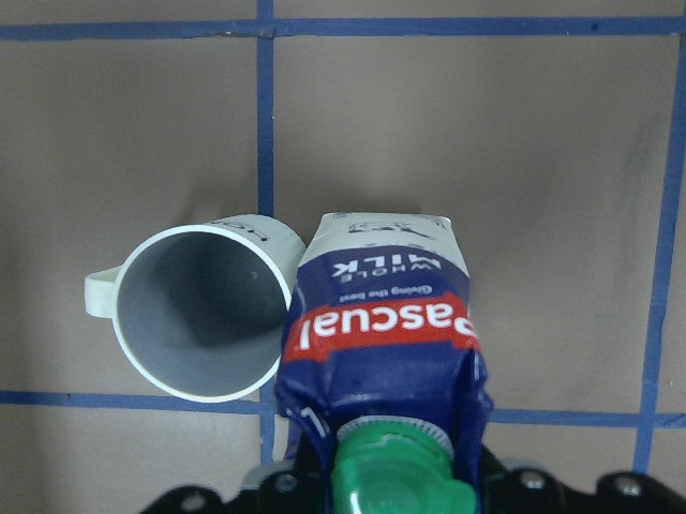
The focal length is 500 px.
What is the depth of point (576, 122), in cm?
28.8
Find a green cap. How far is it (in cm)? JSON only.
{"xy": [391, 470], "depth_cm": 11.6}
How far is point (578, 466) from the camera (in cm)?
32.3
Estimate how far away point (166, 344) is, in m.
0.25
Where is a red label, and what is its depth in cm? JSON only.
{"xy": [436, 318], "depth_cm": 15.0}
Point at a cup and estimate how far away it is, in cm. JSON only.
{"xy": [196, 302], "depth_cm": 29.7}
